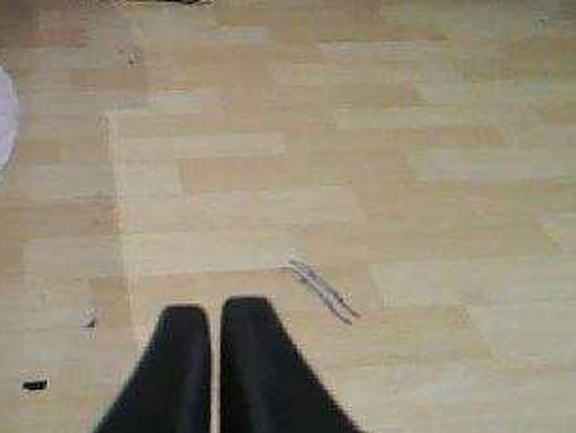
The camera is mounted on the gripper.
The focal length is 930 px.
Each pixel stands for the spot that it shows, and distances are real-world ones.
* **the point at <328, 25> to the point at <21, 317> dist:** 4.6 feet
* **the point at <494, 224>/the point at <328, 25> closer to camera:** The point at <494, 224>
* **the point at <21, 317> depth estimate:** 4.9 feet
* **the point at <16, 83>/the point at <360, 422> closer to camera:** The point at <360, 422>
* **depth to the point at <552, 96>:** 7.6 feet
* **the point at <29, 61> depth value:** 7.3 feet
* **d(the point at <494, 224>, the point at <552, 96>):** 2.0 feet
